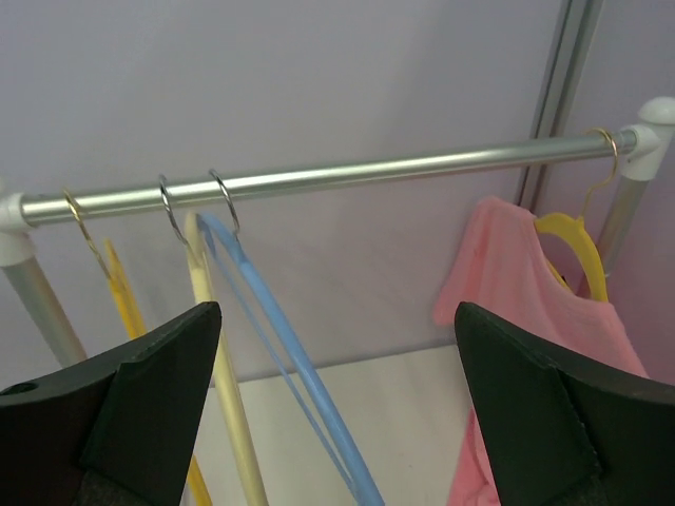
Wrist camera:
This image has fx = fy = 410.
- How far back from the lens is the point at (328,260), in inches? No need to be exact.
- 25 in
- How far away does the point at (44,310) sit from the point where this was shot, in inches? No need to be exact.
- 12 in
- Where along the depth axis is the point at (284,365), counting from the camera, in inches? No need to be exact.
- 31 in
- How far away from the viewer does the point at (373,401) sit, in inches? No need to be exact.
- 29 in
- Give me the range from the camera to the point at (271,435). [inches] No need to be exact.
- 27 in
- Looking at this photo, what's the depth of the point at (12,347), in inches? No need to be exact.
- 25 in
